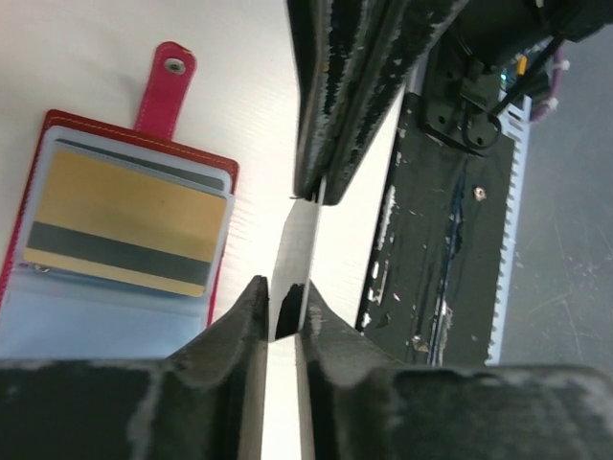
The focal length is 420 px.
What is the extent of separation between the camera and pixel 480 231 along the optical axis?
327mm

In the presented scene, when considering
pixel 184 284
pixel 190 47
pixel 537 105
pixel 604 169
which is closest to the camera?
pixel 184 284

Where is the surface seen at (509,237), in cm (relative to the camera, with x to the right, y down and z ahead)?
(16.3, 0.6, 34.1)

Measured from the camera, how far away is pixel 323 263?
0.266m

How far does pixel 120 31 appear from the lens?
225 millimetres

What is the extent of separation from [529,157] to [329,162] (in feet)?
1.073

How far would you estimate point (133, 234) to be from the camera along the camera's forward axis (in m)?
0.201

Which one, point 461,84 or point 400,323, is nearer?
point 400,323

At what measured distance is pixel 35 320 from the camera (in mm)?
184

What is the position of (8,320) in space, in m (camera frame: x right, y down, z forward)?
(-0.135, 0.041, 0.179)

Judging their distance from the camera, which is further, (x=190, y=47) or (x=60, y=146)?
(x=190, y=47)

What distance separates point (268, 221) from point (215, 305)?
0.059m

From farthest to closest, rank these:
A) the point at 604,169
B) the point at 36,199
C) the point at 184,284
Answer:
the point at 604,169
the point at 184,284
the point at 36,199

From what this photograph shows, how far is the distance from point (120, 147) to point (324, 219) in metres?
0.129

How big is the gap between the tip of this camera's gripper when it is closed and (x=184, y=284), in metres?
0.083

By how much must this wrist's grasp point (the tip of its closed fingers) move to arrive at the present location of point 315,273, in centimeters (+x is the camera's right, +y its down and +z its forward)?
(1.5, 0.8, 11.4)

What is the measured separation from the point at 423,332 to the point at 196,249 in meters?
0.171

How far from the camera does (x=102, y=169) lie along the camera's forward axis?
194mm

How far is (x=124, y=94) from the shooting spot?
22.2cm

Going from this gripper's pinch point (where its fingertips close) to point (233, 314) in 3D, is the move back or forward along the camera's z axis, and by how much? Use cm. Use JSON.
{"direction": "back", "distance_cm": 4.5}

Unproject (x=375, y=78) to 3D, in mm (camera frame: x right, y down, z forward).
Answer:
(14, -31, 85)

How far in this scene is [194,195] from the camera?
0.213m

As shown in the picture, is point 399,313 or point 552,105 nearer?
point 399,313

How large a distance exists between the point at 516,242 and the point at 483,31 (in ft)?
0.545

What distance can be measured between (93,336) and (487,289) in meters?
0.273

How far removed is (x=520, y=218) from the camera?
351mm

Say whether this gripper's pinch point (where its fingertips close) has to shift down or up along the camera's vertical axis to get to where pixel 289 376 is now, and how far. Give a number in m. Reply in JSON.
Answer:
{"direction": "down", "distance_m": 0.068}
